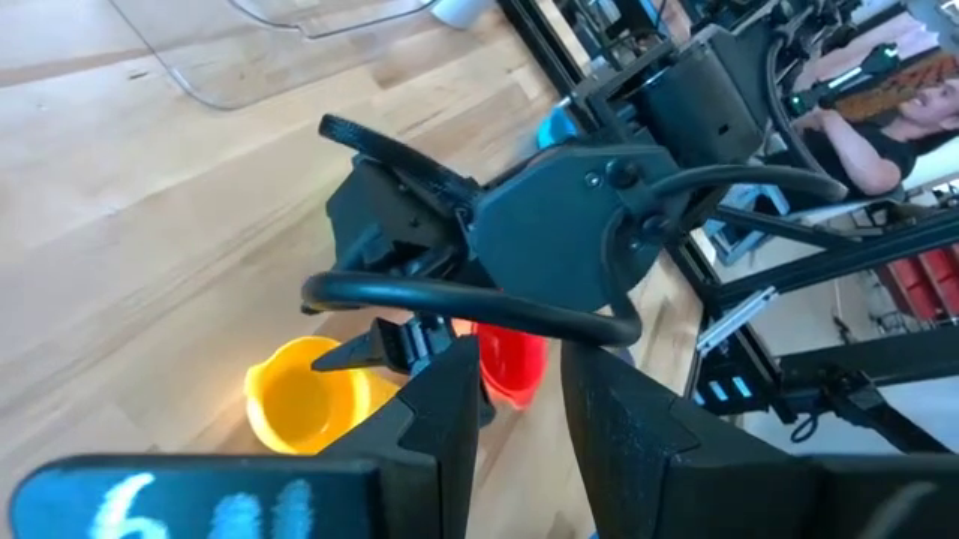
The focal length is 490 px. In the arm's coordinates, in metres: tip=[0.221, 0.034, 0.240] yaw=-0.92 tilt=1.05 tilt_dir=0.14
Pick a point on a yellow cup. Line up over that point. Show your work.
Yellow cup: at (307, 404)
Going straight down, the gripper lands at: (216, 469)
Error right in the picture ~ 0.044 m
Error up in the picture ~ 0.043 m
Picture right, in the arm's axes = (cos(yaw), sin(yaw)) = (cos(-0.92), sin(-0.92)) = (0.606, -0.796)
Picture up, in the arm's axes = (-sin(yaw), cos(yaw)) = (0.796, 0.606)
Move = error right * picture right + error up * picture up = 0.044 * (0.606, -0.796) + 0.043 * (0.796, 0.606) = (0.061, -0.009) m
New position = tip + move = (0.221, 0.034) + (0.061, -0.009) = (0.282, 0.025) m
Distance to move = sqrt(0.061**2 + (-0.009)**2) = 0.062 m
Already lined up (within 0.02 m)? 0.062 >= 0.02, so no
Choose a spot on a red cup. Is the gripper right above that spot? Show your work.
Red cup: at (511, 349)
Going straight down, the gripper lands at: (216, 469)
Error right in the picture ~ 0.199 m
Error up in the picture ~ 0.109 m
Picture right, in the arm's axes = (cos(yaw), sin(yaw)) = (cos(-0.92), sin(-0.92)) = (0.606, -0.796)
Picture up, in the arm's axes = (-sin(yaw), cos(yaw)) = (0.796, 0.606)
Move = error right * picture right + error up * picture up = 0.199 * (0.606, -0.796) + 0.109 * (0.796, 0.606) = (0.207, -0.092) m
New position = tip + move = (0.221, 0.034) + (0.207, -0.092) = (0.428, -0.058) m
Distance to move = sqrt(0.207**2 + (-0.092)**2) = 0.227 m
Lined up (within 0.02 m)? 0.227 >= 0.02, so no
